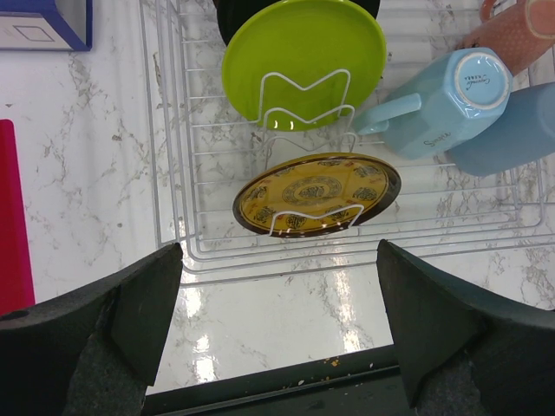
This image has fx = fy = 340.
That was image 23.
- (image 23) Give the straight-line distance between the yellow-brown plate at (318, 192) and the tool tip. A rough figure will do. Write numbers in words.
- Seven inches
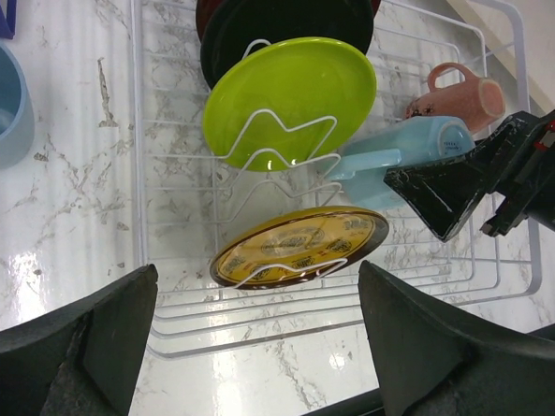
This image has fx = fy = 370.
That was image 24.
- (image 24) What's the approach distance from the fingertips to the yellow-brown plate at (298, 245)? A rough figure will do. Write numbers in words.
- Four inches
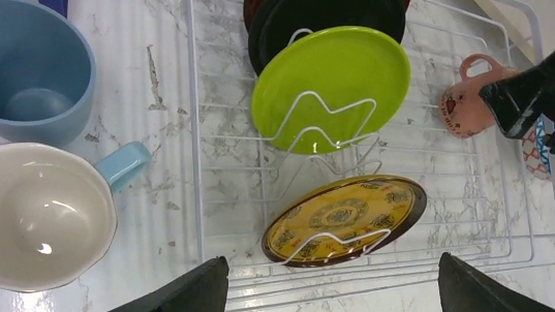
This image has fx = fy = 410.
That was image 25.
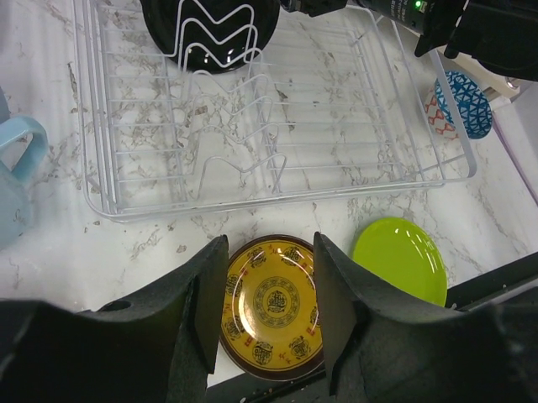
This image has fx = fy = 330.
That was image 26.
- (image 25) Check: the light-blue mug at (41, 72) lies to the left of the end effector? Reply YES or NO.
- YES
